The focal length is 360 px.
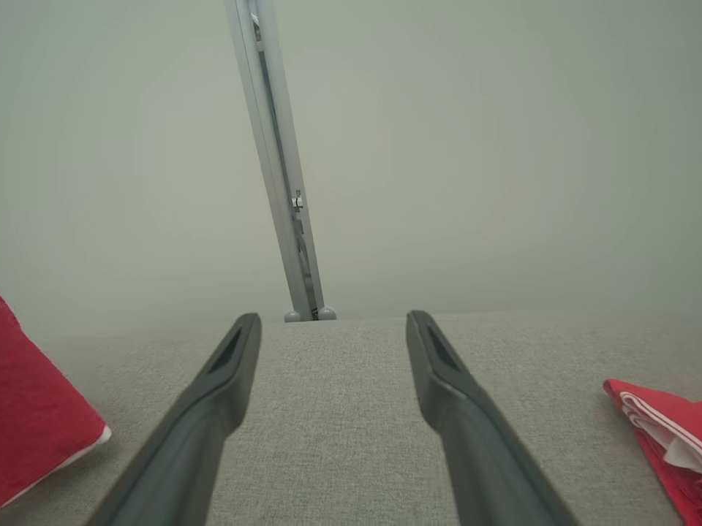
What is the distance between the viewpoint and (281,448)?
271mm

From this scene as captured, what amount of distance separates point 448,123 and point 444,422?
2.095 ft

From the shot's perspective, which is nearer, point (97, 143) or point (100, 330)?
point (97, 143)

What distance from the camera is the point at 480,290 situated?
73.6 cm

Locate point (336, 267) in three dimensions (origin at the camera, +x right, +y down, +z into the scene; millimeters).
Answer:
(-32, 9, 767)

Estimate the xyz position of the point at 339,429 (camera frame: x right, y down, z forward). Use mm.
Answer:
(-9, 136, 283)

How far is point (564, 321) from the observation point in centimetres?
42.5

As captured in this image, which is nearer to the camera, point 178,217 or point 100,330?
point 178,217

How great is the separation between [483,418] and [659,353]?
39.5 centimetres

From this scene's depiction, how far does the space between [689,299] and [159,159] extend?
41.18 inches

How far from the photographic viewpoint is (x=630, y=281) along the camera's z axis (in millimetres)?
684

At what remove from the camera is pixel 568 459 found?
24.2cm

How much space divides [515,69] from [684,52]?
0.778ft

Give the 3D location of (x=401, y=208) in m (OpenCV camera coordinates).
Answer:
(0.095, -0.102, 0.700)

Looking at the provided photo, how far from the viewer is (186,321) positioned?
842 millimetres

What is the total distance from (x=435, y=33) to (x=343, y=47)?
14.6cm

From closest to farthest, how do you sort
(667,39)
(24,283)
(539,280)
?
1. (667,39)
2. (539,280)
3. (24,283)

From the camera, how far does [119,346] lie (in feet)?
1.60

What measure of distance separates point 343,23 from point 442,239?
40.3 cm

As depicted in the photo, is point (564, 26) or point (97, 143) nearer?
point (564, 26)

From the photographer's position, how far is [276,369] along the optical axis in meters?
0.38

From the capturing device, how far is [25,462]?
0.23 meters

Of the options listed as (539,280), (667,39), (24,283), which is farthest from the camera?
(24,283)
